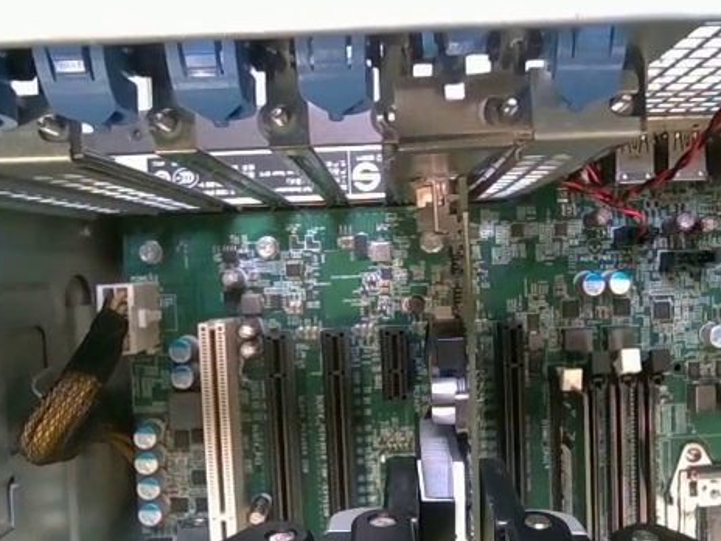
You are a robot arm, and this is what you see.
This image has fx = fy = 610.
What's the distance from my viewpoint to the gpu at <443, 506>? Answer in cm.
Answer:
12.0 cm
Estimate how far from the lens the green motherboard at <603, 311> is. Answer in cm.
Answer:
21.5 cm
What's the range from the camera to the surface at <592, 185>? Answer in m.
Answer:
0.205 m
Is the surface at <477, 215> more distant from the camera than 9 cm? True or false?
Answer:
True
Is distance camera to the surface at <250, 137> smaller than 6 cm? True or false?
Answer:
False
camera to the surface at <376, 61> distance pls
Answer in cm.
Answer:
10.5 cm
